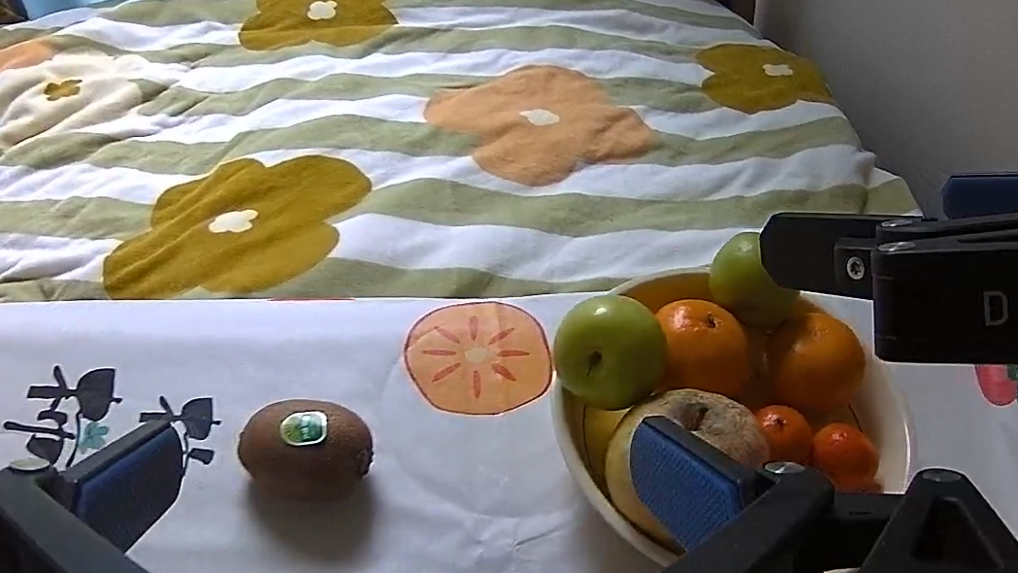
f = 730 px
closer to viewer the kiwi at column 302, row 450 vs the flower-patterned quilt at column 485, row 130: kiwi
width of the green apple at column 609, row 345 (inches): 2
